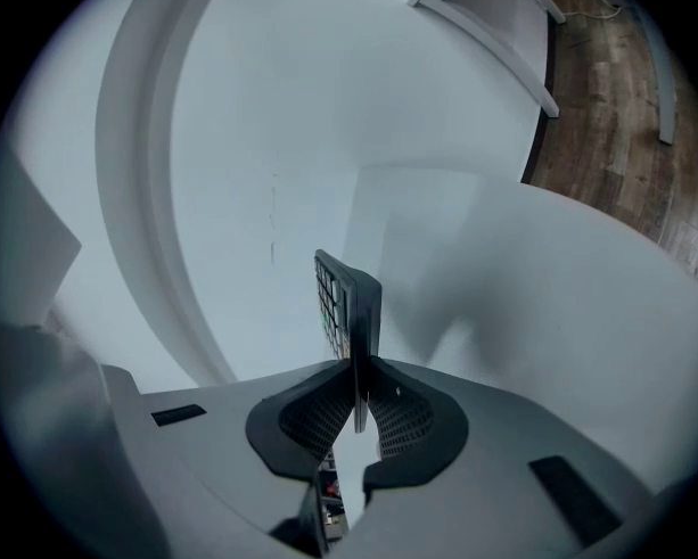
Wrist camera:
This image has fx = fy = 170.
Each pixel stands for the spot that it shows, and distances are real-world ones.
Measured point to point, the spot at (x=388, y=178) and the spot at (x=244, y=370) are 110cm apart.
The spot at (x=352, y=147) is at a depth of 36cm.
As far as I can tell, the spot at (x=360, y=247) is 37cm from the camera.
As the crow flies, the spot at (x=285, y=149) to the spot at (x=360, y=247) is 30cm.
